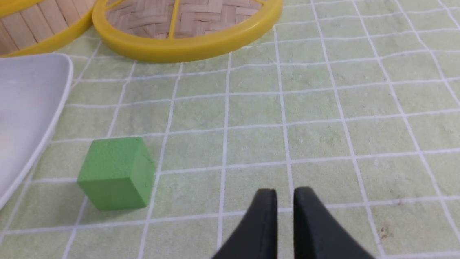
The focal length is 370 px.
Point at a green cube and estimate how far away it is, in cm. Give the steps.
Pixel: (118, 167)
Endpoints: (78, 176), (154, 171)
Apparent size = √((154 - 78)² + (176 - 171)²) = 76 px
True size ≈ 5.1 cm
Depth = focal length × true size / apparent size = 370 × 5.1 / 76 = 24.8 cm
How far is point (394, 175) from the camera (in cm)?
26.0
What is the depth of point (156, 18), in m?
0.392
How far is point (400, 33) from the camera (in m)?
0.389
